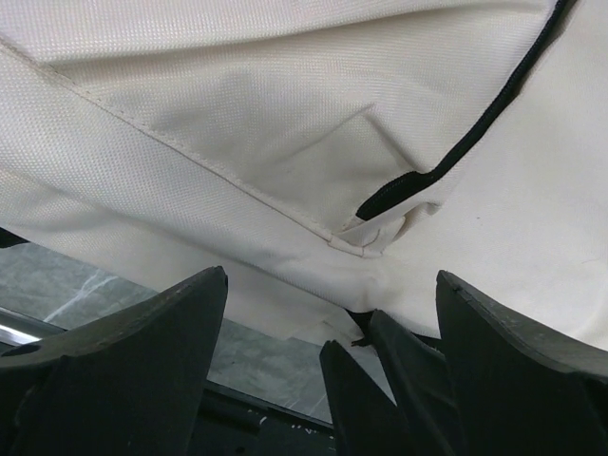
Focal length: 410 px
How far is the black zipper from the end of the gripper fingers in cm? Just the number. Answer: 5.1
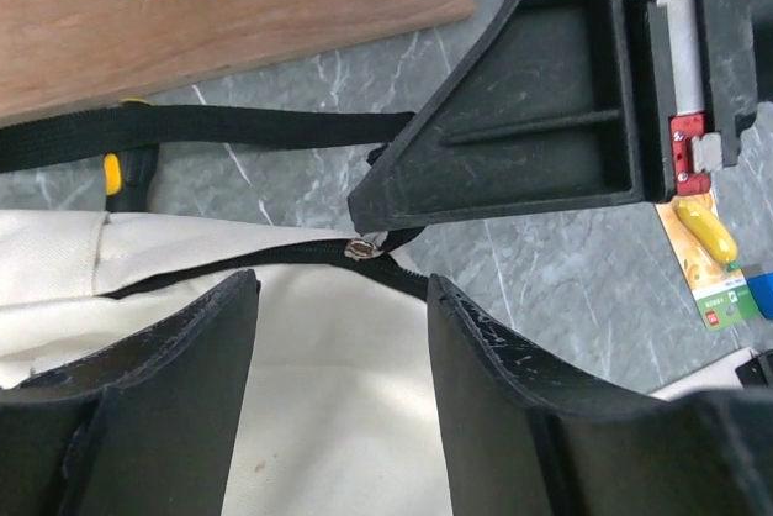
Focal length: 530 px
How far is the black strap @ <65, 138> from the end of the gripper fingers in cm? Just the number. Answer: 21.9
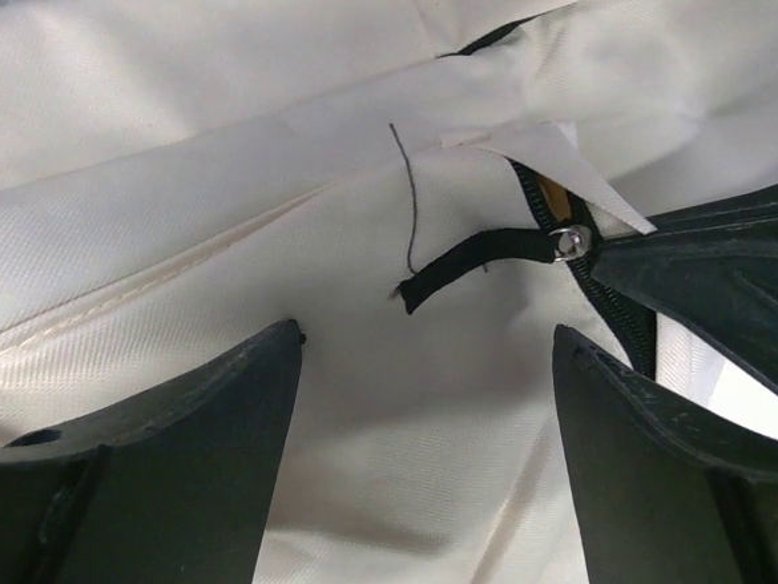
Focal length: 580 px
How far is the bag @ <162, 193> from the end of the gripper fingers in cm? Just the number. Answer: 7.6
